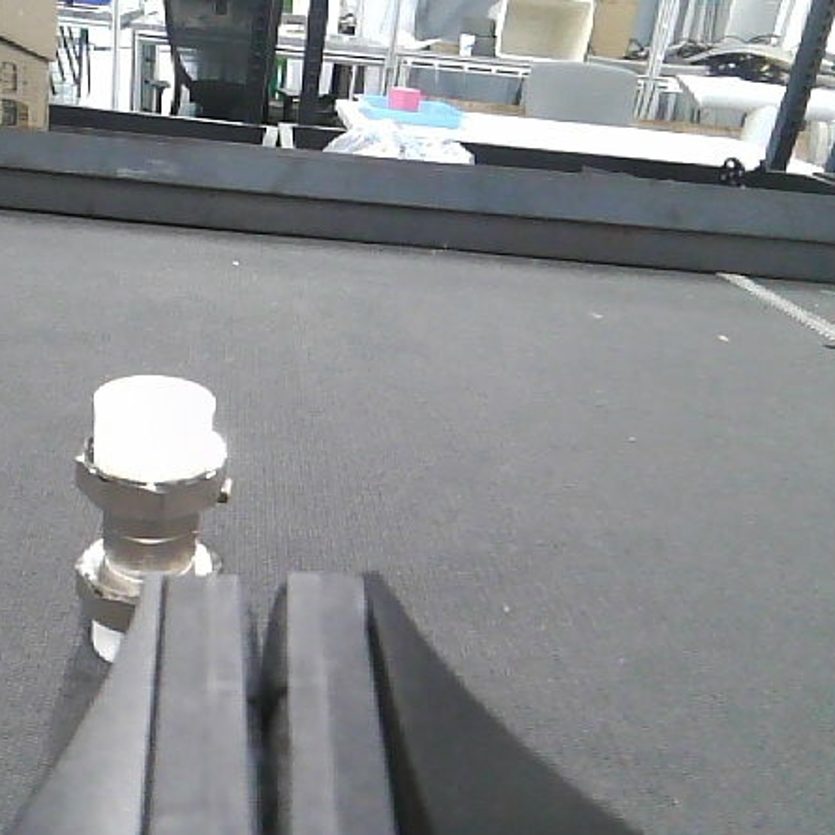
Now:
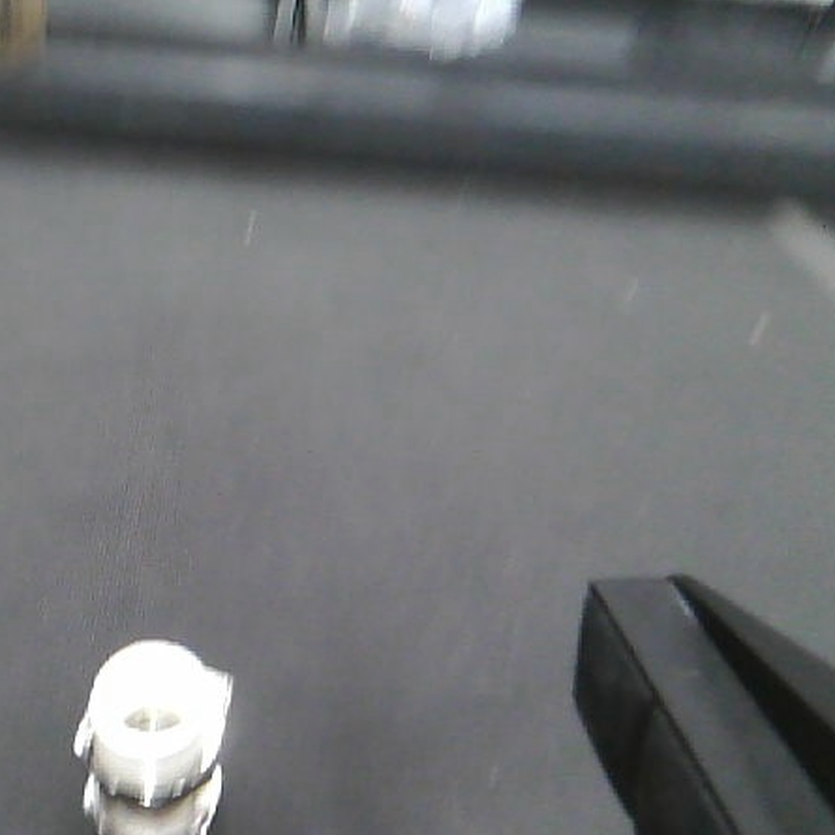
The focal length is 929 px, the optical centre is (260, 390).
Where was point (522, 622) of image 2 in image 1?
[523, 509]
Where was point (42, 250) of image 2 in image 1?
[37, 268]
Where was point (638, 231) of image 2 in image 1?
[602, 279]
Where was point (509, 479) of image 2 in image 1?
[499, 419]
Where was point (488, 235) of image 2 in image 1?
[462, 275]
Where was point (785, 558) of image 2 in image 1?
[779, 476]
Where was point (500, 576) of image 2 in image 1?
[497, 479]
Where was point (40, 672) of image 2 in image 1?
[30, 527]
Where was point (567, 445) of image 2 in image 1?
[553, 401]
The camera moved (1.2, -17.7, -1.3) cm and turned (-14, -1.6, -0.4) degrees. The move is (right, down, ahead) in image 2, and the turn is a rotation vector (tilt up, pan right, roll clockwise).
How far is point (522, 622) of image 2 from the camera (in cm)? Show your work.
Match in image 1: (523, 509)
Lens distortion: small
Corrected for the turn = (523, 509) rotated by (14, 1.6, 0.4) degrees = (551, 283)
Disparity in y = 283 - 622 = -339 px
Pixels from centre = 283 - 390 = -107 px
Depth = (focal length × move down - pixels from centre × move ahead) / disparity = (929 × (-17.7) - (-107) × (-1.3)) / (-339) = (-16443.3 - 139.1) / (-339) = -16582.4 / (-339) = 48.9 cm
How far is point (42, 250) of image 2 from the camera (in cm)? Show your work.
Match in image 1: (37, 268)
Lens distortion: small
Corrected for the turn = (37, 268) rotated by (14, 1.6, 0.4) degrees = (52, 24)
Disparity in y = 24 - 250 = -226 px
Pixels from centre = 24 - 390 = -366 px
Depth = (focal length × move down - pixels from centre × move ahead) / disparity = (929 × (-17.7) - (-366) × (-1.3)) / (-226) = (-16443.3 - 475.8) / (-226) = -16919.1 / (-226) = 74.9 cm
